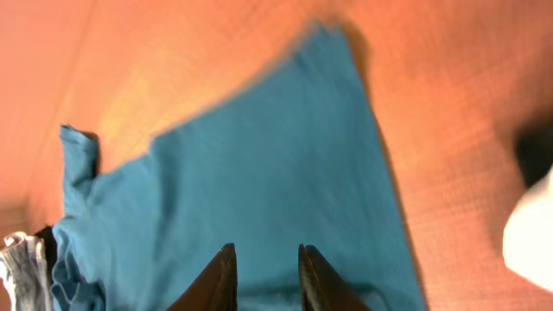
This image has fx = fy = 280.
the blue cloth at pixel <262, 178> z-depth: 205 millimetres
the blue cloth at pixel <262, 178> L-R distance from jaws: Left by 9 millimetres
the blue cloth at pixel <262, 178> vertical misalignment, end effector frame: Down by 30 millimetres
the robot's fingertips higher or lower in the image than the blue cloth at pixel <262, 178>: Lower
